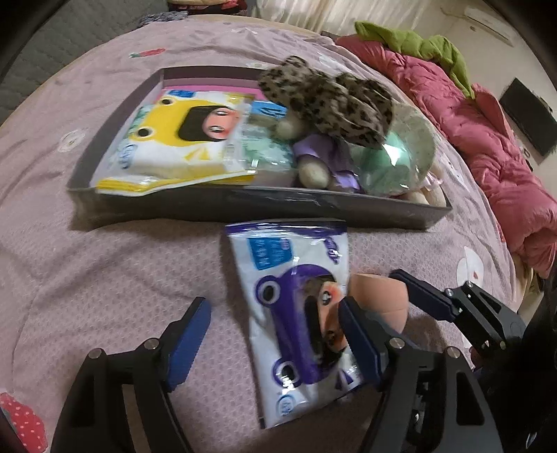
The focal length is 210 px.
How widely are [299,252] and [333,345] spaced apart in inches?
2.13

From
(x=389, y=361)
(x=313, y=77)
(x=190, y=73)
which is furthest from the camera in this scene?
(x=190, y=73)

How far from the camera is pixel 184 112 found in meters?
0.111

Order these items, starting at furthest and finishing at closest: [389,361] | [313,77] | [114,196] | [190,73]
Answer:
1. [190,73]
2. [313,77]
3. [114,196]
4. [389,361]

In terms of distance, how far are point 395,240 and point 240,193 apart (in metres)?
0.129

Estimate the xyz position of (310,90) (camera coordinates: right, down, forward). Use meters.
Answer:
(0.021, -0.097, 0.110)

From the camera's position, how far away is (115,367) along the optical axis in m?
0.054

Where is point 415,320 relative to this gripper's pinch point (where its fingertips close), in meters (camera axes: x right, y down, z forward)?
(0.110, 0.026, 0.004)

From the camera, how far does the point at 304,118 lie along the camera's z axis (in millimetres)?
123

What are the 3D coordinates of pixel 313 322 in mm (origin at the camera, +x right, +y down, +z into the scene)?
(19, 40, 103)

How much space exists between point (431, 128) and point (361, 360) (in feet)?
0.591

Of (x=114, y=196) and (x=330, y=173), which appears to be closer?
(x=114, y=196)

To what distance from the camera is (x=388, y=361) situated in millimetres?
65

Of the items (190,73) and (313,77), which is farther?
(190,73)

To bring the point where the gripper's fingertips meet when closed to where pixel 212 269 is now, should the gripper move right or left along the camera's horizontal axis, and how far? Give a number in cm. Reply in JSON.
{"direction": "left", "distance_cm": 3.4}

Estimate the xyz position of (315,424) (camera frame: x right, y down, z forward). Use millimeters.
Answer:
(22, 101, 86)

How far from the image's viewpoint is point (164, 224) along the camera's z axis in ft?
0.356

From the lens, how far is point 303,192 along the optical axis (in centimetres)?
10.9

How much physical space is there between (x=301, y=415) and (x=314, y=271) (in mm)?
81

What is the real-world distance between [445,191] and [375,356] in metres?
0.310

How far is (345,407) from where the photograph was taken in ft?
0.308

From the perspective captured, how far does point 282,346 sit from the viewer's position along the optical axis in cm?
9.6

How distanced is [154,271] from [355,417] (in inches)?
5.75

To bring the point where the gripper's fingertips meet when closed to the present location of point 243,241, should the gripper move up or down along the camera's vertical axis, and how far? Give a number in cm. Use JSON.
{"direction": "up", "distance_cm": 3.6}

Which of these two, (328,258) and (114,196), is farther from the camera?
(328,258)

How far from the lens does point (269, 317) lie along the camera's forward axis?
3.94 inches

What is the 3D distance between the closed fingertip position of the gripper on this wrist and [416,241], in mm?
136
